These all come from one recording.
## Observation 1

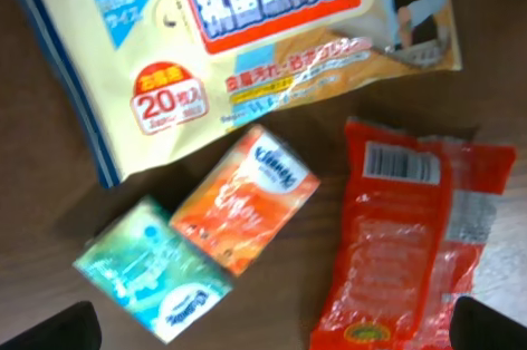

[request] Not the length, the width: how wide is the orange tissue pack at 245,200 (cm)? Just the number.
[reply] 5.2
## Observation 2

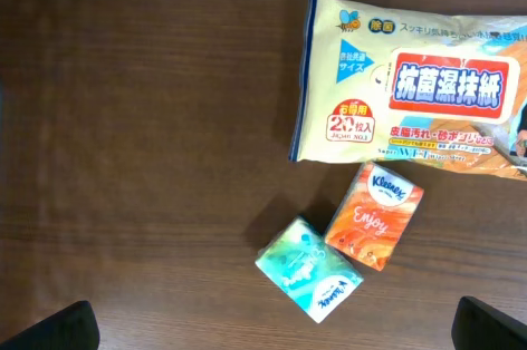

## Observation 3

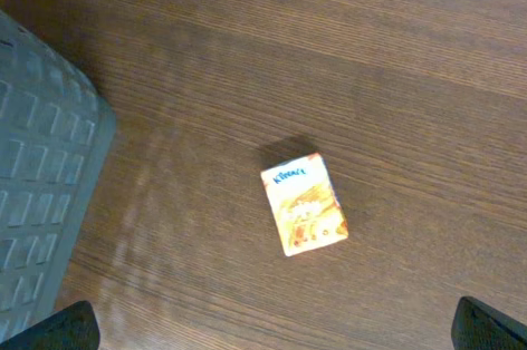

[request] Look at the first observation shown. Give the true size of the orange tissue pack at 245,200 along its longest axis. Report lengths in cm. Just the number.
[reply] 7.5
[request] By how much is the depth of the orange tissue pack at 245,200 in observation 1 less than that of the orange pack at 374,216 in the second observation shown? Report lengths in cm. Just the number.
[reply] 8.3
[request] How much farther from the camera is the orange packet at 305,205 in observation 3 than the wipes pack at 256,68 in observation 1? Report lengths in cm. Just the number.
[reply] 10.5
